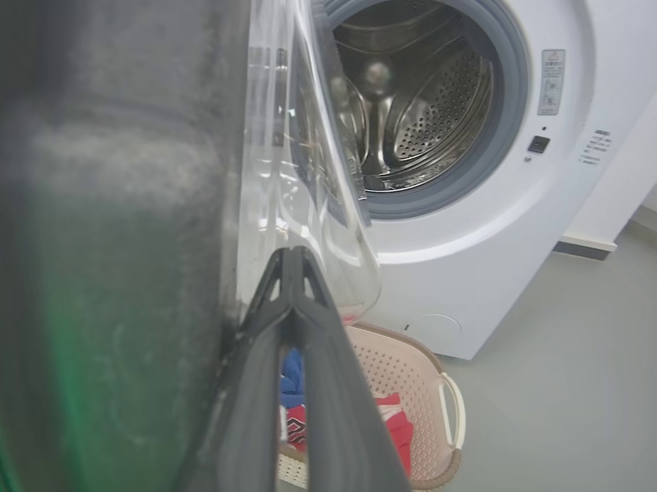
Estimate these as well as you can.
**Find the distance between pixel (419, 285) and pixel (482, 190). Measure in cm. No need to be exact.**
20

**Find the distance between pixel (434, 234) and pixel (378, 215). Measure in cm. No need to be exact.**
10

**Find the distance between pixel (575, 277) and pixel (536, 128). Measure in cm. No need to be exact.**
89

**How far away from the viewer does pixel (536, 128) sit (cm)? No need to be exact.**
48

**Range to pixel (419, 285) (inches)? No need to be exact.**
25

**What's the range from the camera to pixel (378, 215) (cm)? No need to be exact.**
58

